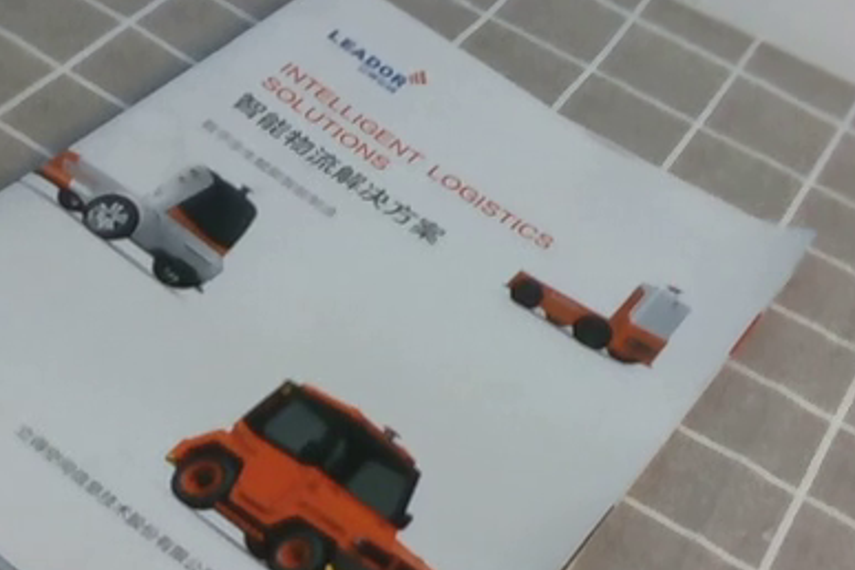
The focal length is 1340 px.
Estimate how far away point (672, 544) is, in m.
0.412
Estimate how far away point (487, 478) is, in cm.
41.0
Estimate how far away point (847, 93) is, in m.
0.583
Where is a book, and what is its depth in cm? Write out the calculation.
Position in the image: (288, 378)
Edge pixels: (73, 145), (584, 538)
Apparent size = sqrt((584 - 73)^2 + (538 - 145)^2) = 645 px
Actual size: about 21.5 cm
Depth = focal length * actual size / apparent size = 1340 * 21.5 / 645 = 44.7 cm
